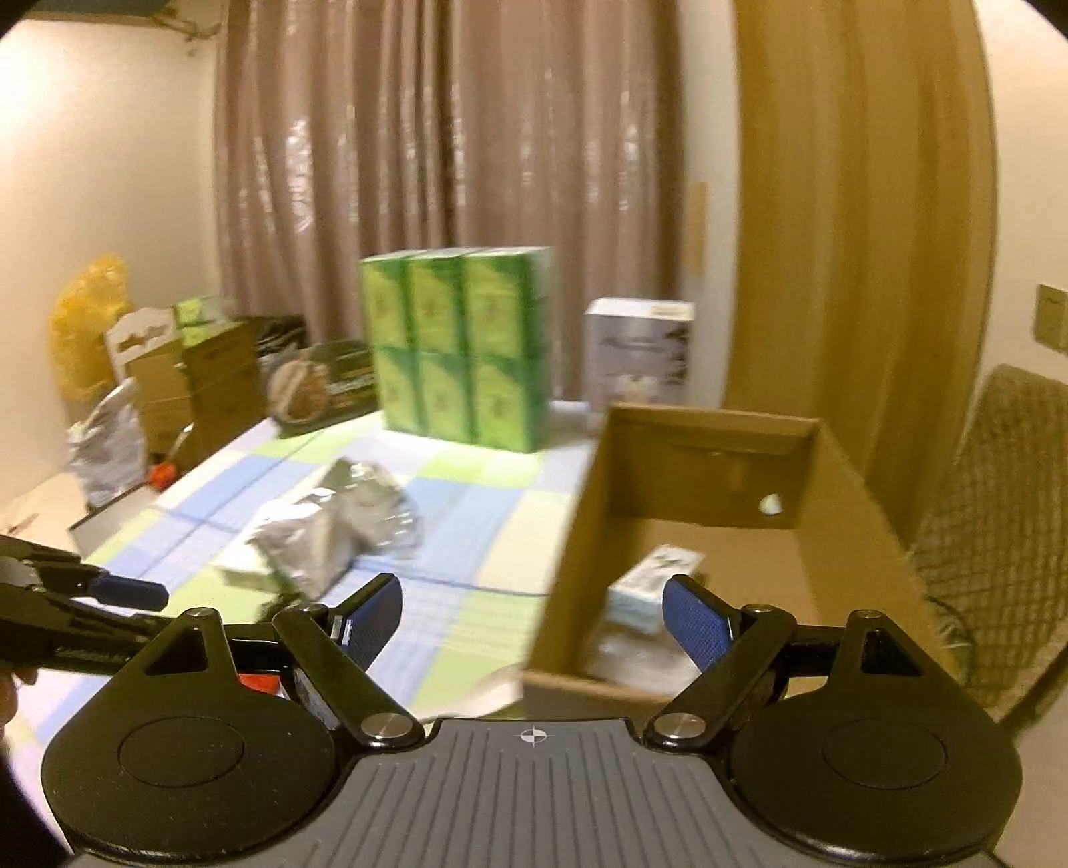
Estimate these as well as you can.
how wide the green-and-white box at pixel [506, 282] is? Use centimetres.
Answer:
~9.9 cm
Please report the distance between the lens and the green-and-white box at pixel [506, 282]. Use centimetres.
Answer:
~56.0 cm
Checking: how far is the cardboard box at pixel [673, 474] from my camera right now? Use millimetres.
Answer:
~485 mm
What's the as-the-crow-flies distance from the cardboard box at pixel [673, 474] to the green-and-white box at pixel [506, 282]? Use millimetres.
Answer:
~291 mm
